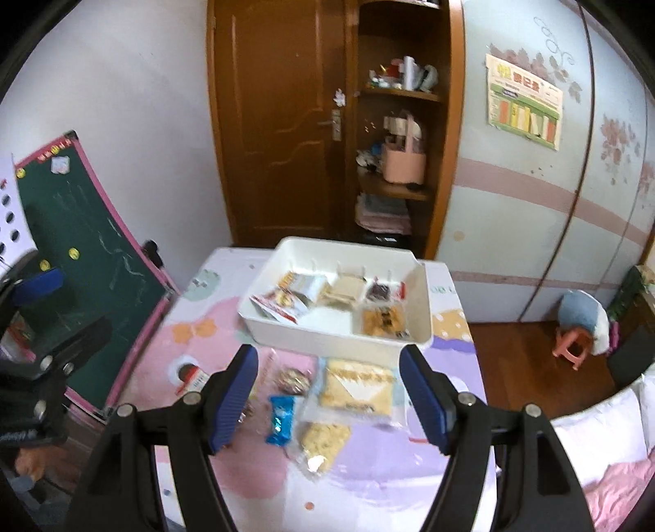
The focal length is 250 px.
the spot at pixel <332, 237> depth (from camera): 1753 millimetres.
range to the spot at pixel <204, 259>: 1449 millimetres.
the spot at pixel <486, 387> ↔ the spot at pixel <332, 237> distance: 1371 millimetres.
depth at the spot at pixel <527, 310>: 1187 millimetres.
real distance the spot at pixel <336, 365> to the spot at pixel <384, 158>: 957 millimetres.
which farther the spot at pixel <252, 201> vs the spot at pixel <486, 387>: The spot at pixel <252, 201>.
the spot at pixel <384, 158> camera depth: 1006 millimetres.
